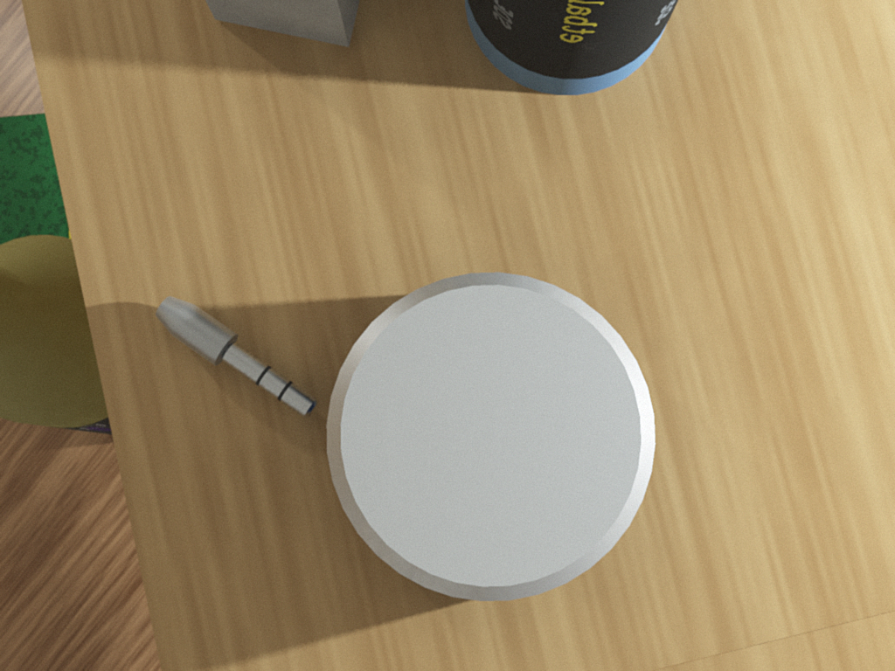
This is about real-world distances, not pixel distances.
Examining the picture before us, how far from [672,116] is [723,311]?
0.06m

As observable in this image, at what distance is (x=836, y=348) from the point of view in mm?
349

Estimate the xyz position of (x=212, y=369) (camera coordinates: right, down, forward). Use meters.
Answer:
(-0.067, 0.010, 0.349)

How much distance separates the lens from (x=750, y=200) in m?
0.35

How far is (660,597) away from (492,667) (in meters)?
0.05

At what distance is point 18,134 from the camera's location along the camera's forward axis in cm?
65.9

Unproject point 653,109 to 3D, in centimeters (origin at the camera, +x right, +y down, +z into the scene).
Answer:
(6.0, -6.6, 35.8)

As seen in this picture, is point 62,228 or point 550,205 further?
point 62,228

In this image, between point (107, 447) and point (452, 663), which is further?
point (107, 447)

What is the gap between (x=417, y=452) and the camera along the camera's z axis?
312 mm

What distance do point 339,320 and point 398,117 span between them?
0.06m

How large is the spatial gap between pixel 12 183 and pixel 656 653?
46.3 cm

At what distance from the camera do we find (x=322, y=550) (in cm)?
34.3

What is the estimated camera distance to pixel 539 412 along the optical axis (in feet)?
1.02

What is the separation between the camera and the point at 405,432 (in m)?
0.31

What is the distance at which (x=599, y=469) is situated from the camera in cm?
31.1

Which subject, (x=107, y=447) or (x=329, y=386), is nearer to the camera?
(x=329, y=386)
